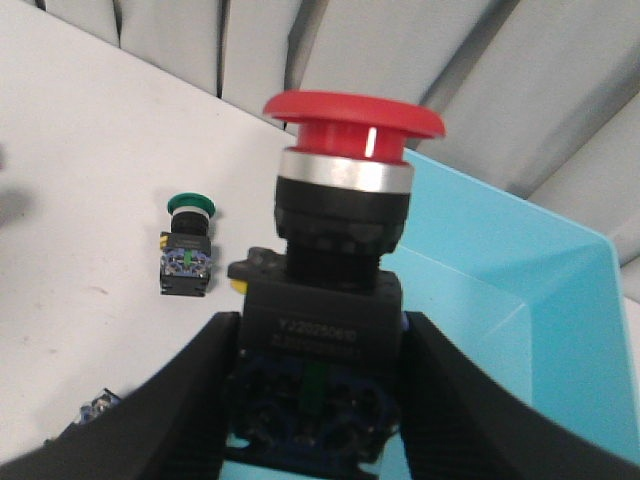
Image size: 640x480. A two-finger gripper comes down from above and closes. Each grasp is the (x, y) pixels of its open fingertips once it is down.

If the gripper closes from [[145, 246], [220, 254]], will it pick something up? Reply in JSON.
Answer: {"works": true}

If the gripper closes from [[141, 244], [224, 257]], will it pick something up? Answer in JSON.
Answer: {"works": true}

